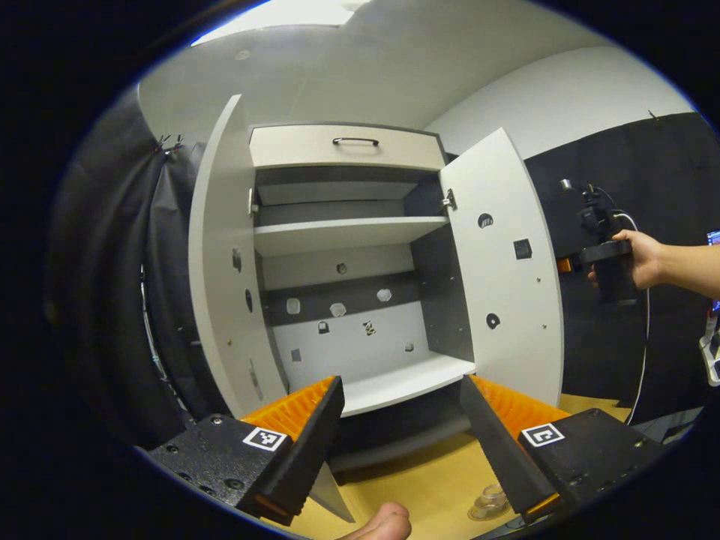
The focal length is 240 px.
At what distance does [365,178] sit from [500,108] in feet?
6.093

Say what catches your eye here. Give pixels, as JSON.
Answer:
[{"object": "wooden tabletop", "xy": [415, 480]}, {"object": "small clear glass bottle", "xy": [490, 501]}]

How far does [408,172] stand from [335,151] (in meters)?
0.196

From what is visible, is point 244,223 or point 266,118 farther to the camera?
point 266,118

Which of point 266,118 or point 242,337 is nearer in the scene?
point 242,337

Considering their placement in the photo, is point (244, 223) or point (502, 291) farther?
point (502, 291)

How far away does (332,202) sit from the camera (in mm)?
736

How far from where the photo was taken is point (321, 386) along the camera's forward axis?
13.0 cm

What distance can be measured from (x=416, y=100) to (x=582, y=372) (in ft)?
8.624

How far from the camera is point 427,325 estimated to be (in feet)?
2.396

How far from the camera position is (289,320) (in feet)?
2.100

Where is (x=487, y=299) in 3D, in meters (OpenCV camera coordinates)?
(0.266, 0.072, 0.451)

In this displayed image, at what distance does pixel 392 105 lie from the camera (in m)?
1.714

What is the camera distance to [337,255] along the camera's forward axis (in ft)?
2.343

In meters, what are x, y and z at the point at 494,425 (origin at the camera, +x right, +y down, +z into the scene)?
(0.055, 0.079, 0.072)

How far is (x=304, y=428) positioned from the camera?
8.4 cm

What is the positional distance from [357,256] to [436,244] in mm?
240

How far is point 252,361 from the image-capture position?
25.0cm
